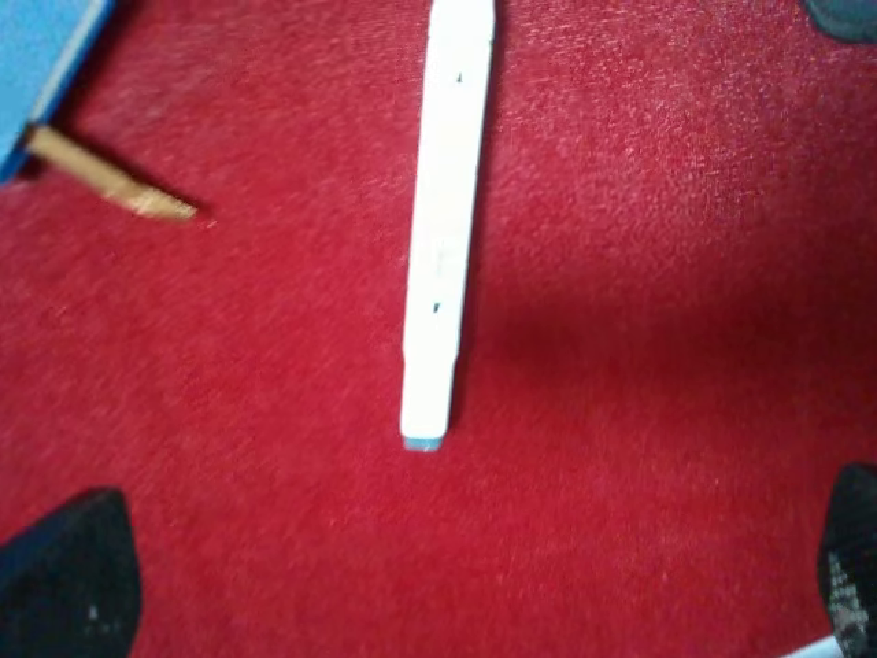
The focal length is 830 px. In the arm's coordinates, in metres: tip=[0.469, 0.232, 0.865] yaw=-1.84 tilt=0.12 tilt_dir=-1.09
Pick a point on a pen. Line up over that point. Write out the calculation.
Pen: pixel (441, 221)
Spot straight below the gripper: (419, 306)
Gap right in the picture ≈ 0.007 m
Gap up in the picture ≈ 0.025 m
Picture right, in the arm's axes = (cos(yaw), sin(yaw)) = (cos(-1.84), sin(-1.84)) = (-0.266, -0.964)
Picture up, in the arm's axes = (-sin(yaw), cos(yaw)) = (0.964, -0.266)
Move = gap right · picture right + gap up · picture up = 0.007 · (-0.266, -0.964) + 0.025 · (0.964, -0.266) = (0.022, -0.013) m
Goal = tip + move = (0.469, 0.232) + (0.022, -0.013) = (0.491, 0.219) m
Distance to move = √(0.022² + (-0.013)²) = 0.026 m
Lined up before the move (within 0.02 m)? 0.026 ≥ 0.02, so no
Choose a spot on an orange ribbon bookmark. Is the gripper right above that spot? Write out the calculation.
Orange ribbon bookmark: pixel (117, 185)
Spot straight below the gripper: (419, 306)
Gap right in the picture ≈ -0.079 m
Gap up in the picture ≈ 0.036 m
Picture right, in the arm's axes = (cos(yaw), sin(yaw)) = (cos(-1.84), sin(-1.84)) = (-0.266, -0.964)
Picture up, in the arm's axes = (-sin(yaw), cos(yaw)) = (0.964, -0.266)
Move = gap right · picture right + gap up · picture up = -0.079 · (-0.266, -0.964) + 0.036 · (0.964, -0.266) = (0.056, 0.067) m
Goal = tip + move = (0.469, 0.232) + (0.056, 0.067) = (0.525, 0.299) m
Distance to move = √(0.056² + 0.067²) = 0.087 m
Lined up (within 0.02 m)? 0.087 ≥ 0.02, so no
